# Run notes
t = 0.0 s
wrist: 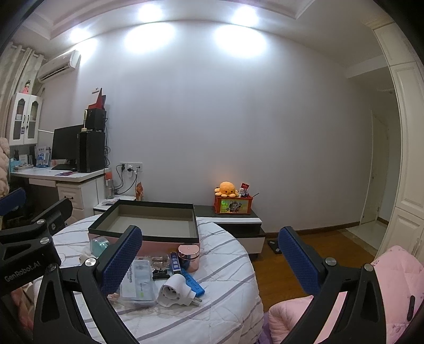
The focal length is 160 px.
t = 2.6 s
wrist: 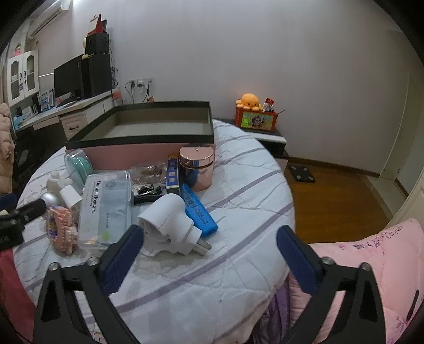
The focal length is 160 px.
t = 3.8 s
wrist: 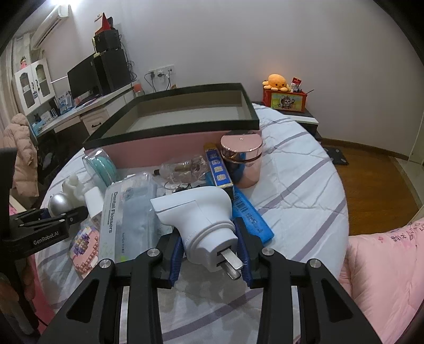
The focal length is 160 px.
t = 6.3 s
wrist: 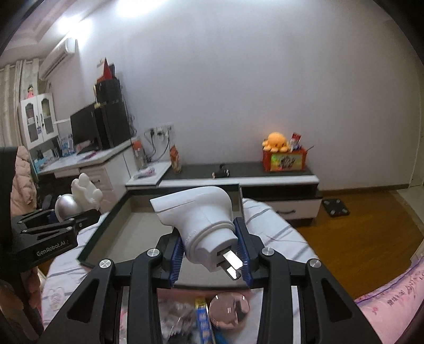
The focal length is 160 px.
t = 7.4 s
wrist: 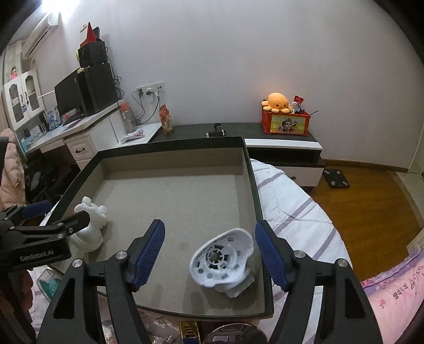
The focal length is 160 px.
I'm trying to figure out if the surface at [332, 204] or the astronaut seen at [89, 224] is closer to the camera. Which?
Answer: the astronaut seen at [89, 224]
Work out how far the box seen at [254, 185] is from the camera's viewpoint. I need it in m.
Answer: 0.17 meters
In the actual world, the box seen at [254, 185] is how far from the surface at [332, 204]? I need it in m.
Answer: 1.25 meters
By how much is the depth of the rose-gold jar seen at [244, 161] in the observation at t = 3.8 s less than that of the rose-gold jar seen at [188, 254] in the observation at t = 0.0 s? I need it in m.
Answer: 0.15 meters
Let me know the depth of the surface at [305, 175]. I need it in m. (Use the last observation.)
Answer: 1.01 meters
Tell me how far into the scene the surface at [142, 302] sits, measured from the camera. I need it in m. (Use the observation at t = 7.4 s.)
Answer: 0.13 meters
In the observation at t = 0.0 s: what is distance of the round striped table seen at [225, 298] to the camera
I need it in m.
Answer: 0.24 meters
